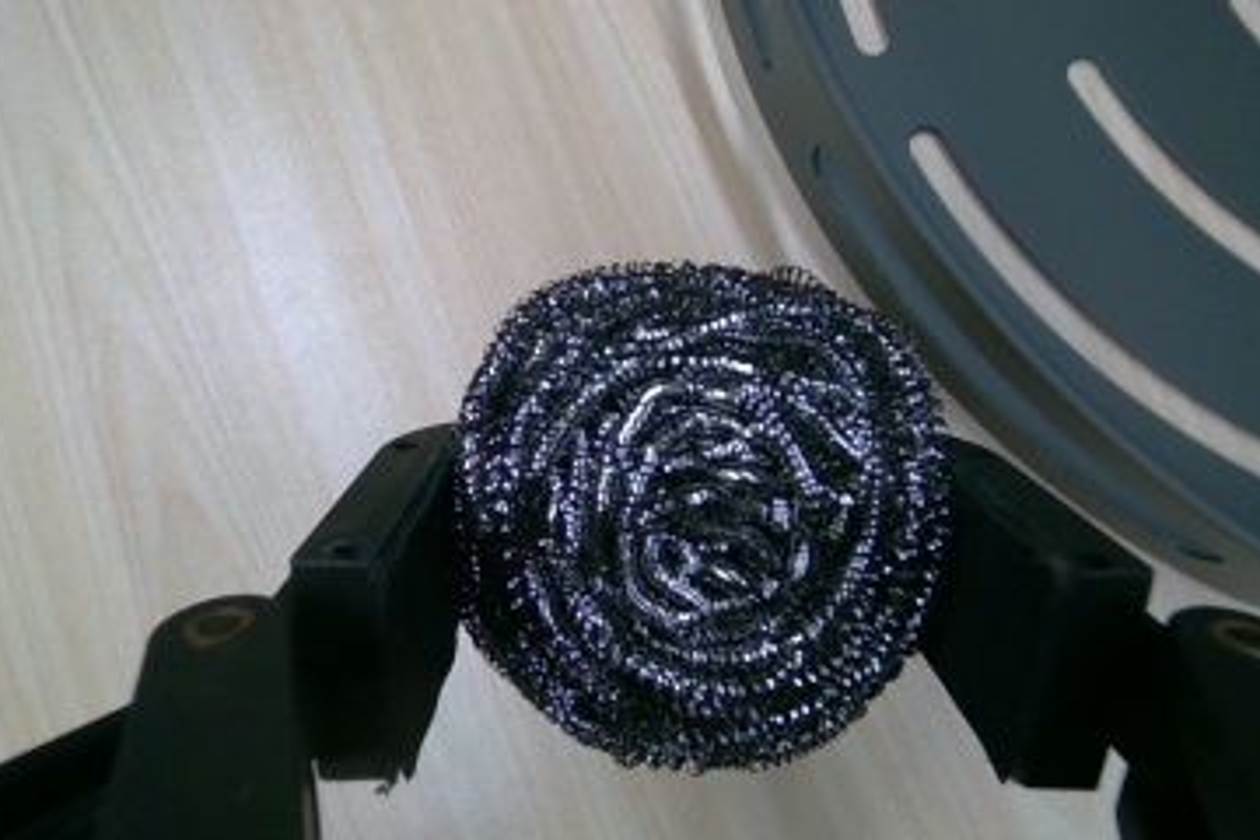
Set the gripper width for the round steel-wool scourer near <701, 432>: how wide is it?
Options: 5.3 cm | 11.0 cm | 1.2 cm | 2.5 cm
5.3 cm
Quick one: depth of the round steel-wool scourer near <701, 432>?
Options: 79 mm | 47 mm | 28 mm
79 mm
